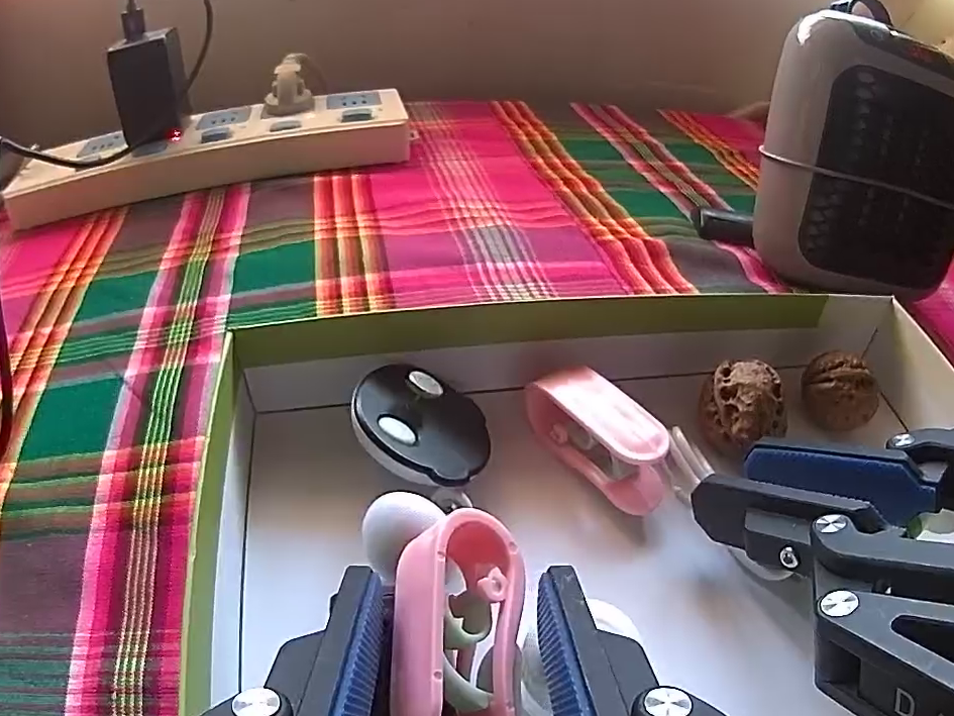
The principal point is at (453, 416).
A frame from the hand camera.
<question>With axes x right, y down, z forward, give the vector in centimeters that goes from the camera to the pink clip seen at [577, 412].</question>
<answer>[3.2, -0.4, 16.2]</answer>
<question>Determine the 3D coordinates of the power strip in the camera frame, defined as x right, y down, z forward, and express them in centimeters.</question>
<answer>[-5.6, -16.3, 31.0]</answer>
